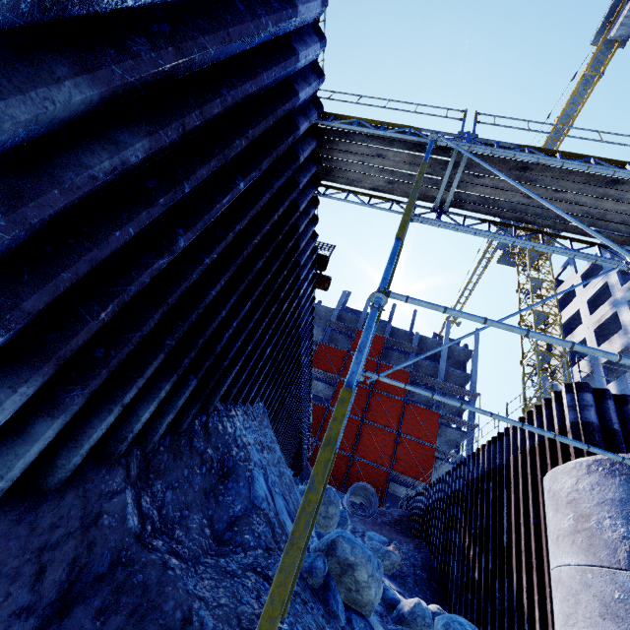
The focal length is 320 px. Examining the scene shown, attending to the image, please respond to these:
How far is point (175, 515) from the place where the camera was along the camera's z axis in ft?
12.1

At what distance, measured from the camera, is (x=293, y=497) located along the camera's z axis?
6684mm

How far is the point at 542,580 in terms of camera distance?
25.5 feet

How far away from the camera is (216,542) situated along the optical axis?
12.3ft

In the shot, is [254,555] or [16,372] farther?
[254,555]

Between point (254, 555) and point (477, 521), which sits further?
point (477, 521)

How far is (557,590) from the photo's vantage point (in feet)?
16.1

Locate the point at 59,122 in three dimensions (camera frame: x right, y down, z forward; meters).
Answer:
(-1.69, -1.28, 2.09)

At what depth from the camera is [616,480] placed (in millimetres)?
4711

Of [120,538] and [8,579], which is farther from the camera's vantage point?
[120,538]

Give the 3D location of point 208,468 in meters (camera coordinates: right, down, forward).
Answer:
(-1.54, 2.21, 4.55)

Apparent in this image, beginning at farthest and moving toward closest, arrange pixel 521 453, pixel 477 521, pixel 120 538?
1. pixel 477 521
2. pixel 521 453
3. pixel 120 538

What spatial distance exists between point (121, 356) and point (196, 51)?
2911 mm

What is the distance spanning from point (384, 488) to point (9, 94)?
3461cm

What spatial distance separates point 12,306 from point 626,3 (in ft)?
181

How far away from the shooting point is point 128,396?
3320 mm

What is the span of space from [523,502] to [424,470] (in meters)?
24.6

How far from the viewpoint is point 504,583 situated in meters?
9.25

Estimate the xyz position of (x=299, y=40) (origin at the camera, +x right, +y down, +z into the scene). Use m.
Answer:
(-0.23, -4.10, 4.71)

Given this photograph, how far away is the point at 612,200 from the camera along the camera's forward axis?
5594mm

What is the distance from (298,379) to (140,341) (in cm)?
885

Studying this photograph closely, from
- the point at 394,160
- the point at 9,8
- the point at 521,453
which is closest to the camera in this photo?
the point at 9,8

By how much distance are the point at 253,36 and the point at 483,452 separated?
15150 millimetres
